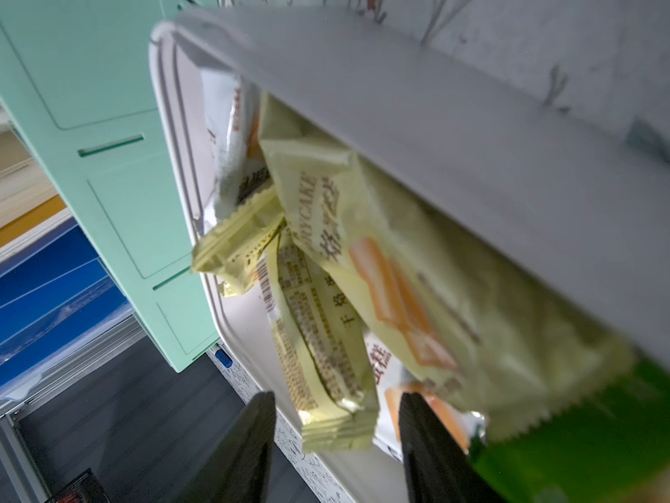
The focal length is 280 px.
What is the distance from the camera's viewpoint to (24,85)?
3.94 inches

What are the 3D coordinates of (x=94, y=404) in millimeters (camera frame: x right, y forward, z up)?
(-565, 677, -336)

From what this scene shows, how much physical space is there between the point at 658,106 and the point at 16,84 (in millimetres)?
188

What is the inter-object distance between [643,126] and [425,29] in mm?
59

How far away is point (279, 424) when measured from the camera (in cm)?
54.9

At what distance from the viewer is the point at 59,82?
0.349ft

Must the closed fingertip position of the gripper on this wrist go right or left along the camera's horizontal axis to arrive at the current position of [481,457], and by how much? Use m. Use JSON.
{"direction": "right", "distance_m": 0.030}

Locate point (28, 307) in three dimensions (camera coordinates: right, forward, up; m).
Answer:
(-0.179, 0.168, -0.030)

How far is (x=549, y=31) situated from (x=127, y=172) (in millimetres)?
168

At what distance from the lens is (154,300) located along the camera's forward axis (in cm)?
17.9

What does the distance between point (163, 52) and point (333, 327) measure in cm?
9.0

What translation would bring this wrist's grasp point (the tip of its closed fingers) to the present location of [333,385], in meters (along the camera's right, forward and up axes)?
(-0.003, -0.005, 0.009)

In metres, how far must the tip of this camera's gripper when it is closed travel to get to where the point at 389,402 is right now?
0.023

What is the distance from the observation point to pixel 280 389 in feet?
0.631

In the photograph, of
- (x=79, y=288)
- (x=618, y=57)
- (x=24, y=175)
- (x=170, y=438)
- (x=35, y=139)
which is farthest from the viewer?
(x=170, y=438)

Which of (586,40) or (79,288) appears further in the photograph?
(79,288)

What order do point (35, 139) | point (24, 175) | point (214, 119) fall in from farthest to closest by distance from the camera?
1. point (24, 175)
2. point (35, 139)
3. point (214, 119)

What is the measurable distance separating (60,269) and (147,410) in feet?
2.239

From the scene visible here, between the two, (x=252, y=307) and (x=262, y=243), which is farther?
(x=252, y=307)

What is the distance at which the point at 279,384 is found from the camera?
19.4 cm

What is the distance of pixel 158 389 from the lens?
72.3 centimetres

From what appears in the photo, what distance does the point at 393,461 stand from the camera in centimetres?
17.2

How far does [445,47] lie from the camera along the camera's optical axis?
8.1 cm

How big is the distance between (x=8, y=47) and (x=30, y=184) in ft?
0.291

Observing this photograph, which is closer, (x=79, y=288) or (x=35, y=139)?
(x=35, y=139)

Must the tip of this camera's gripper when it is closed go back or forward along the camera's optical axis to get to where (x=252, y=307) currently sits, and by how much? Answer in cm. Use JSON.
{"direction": "forward", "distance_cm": 11.4}

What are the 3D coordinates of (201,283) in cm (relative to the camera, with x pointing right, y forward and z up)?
(-9.5, 20.3, -2.1)
